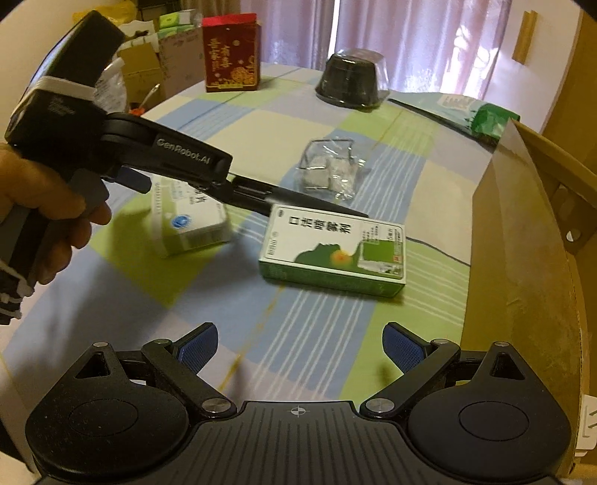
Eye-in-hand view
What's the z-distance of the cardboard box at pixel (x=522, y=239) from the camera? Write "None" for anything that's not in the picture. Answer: about 145 millimetres
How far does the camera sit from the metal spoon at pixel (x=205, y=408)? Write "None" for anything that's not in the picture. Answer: None
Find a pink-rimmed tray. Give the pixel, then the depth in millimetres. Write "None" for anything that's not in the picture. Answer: None
